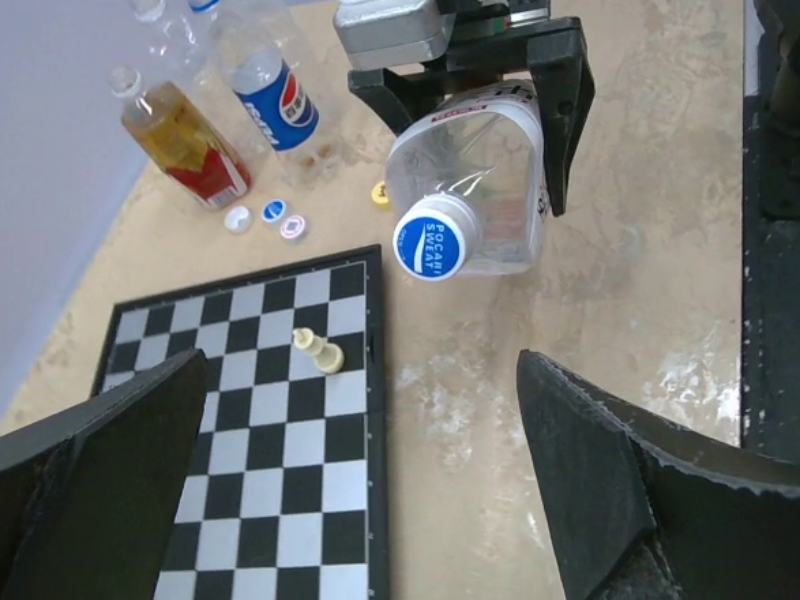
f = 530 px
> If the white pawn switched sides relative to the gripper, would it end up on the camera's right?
Yes.
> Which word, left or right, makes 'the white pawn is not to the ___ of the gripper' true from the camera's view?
Right.
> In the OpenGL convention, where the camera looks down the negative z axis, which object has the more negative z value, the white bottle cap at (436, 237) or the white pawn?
The white pawn.
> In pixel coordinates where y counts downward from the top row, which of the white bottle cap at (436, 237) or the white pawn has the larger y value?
The white pawn.
